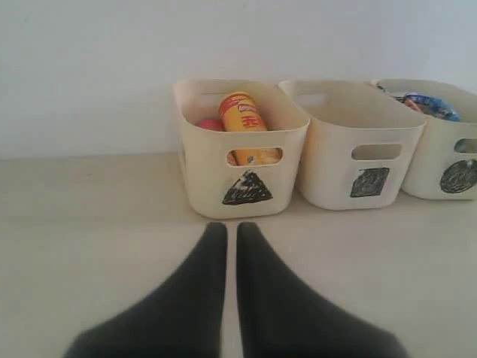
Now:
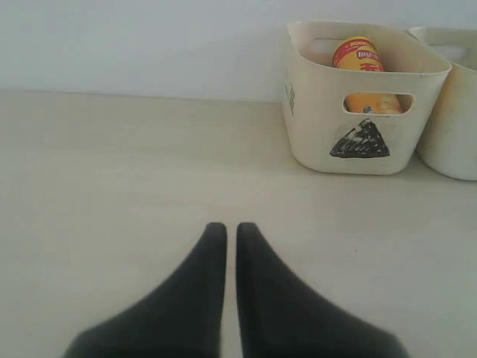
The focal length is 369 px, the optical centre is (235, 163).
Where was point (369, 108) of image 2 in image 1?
[251, 158]
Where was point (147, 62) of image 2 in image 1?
[33, 126]
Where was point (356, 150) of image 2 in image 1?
[244, 196]
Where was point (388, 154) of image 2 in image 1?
[271, 197]
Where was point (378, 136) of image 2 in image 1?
[260, 183]
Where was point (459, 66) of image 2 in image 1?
[316, 120]
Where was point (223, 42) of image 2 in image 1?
[113, 102]
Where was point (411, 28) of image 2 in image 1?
[281, 82]
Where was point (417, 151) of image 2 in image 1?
[296, 190]
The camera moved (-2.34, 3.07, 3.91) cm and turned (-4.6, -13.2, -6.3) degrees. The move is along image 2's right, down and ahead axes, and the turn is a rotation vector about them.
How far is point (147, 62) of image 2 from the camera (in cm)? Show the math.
In image 1: (33, 126)
Lens distortion: small
Corrected for the turn = (33, 126) rotated by (4.6, 13.2, 6.3) degrees = (137, 84)
Shift in y = 84 − 62 = 22 px
Pixels from centre = 84 − 163 = -79 px
Depth = (focal length × move down − pixels from centre × move ahead) ÷ shift = (369 × 3.07 − (-79) × 3.91) ÷ 22 = (1132.83 − (-308.89)) ÷ 22 = 1441.72 ÷ 22 = 65.5 cm
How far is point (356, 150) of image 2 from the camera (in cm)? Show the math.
In image 1: (244, 196)
Lens distortion: small
Corrected for the turn = (244, 196) rotated by (4.6, 13.2, 6.3) degrees = (329, 172)
Shift in x = 329 − 356 = -27 px
Pixels from centre = 329 − 235 = 94 px
Depth = (focal length × move right − pixels from centre × move ahead) ÷ shift = (369 × (-2.34) − 94 × 3.91) ÷ (-27) = (-863.46 − 367.54) ÷ (-27) = -1231 ÷ (-27) = 45.6 cm
